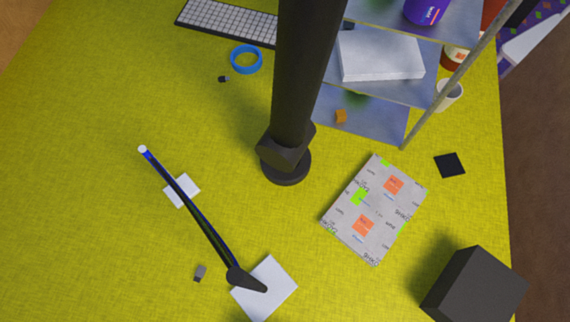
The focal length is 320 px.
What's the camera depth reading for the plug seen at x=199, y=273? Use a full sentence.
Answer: The depth of the plug seen at x=199, y=273 is 70.4 centimeters.
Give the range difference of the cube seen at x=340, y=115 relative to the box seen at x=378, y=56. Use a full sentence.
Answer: Measured from the camera, the cube seen at x=340, y=115 sits behind the box seen at x=378, y=56 by 14.2 centimeters.
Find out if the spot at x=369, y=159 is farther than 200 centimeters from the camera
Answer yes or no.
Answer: No
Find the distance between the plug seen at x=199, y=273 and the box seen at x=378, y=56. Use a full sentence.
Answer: Going straight from the plug seen at x=199, y=273 to the box seen at x=378, y=56 covers 62.0 centimeters.
